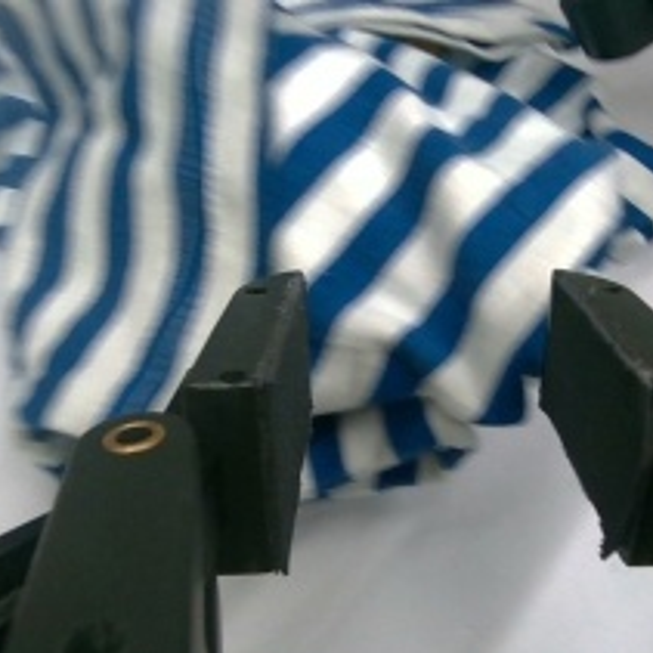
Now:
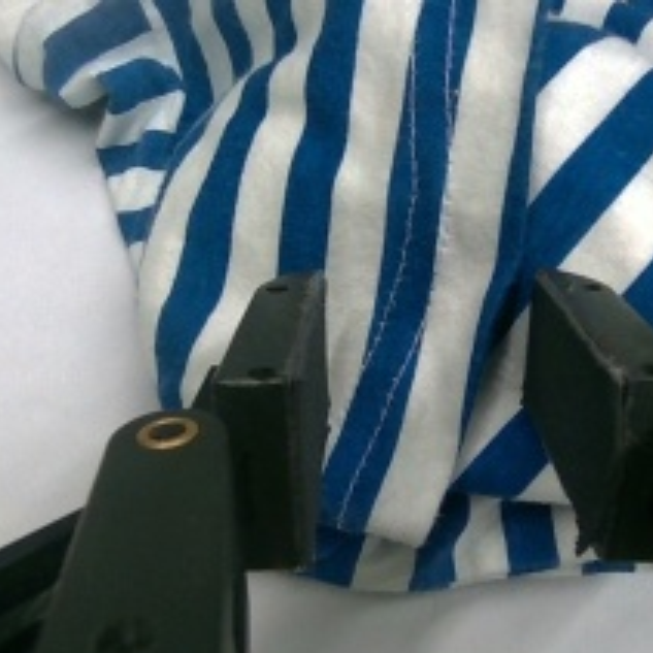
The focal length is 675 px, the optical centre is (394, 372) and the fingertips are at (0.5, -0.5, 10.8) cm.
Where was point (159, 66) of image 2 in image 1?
[16, 101]
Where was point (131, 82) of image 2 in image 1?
out of view
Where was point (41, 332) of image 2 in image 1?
out of view
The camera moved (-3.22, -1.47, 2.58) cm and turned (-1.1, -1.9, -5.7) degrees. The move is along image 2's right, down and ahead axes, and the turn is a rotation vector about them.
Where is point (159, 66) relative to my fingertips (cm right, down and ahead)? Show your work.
Match in image 1: (16, 101)
Lens distortion: small
With the camera's turn undone = (16, 101) rotated by (1.1, 1.9, 5.7) degrees = (71, 56)
Disparity in x = 71 - 159 = -88 px
Pixels from centre = 71 - 394 = -323 px
Depth = (focal length × move right - pixels from centre × move ahead) / disparity = (675 × (-3.22) - (-323) × 2.58) / (-88) = (-2173.5 - (-833.34)) / (-88) = -1340.16 / (-88) = 15.2 cm
Right of the camera = (x - centre x) × depth / focal length = (159 - 394) × 15.2 / 675 = -5.3 cm
Down from the camera = (y - centre y) × depth / focal length = (66 - 372) × 15.2 / 675 = -6.9 cm
Offset = (right, down, depth) - fingertips = (-5.3, -6.9, 15.2) - (0.5, -0.5, 10.8) = (-5.8, -6.4, 4.4) cm
Between the fingers? no
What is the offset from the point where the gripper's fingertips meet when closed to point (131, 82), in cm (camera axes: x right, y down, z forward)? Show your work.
Match in image 1: out of view, so can't triangulate
Estimated depth ≈ 14.7 cm
Right of the camera = (x - centre x) × depth / focal length = (131 - 394) × 14.7 / 675 = -5.7 cm
Down from the camera = (y - centre y) × depth / focal length = (82 - 372) × 14.7 / 675 = -6.3 cm
Offset = (right, down, depth) - fingertips = (-5.7, -6.3, 14.7) - (0.5, -0.5, 10.8) = (-6.2, -5.8, 3.9) cm
Between the fingers? no
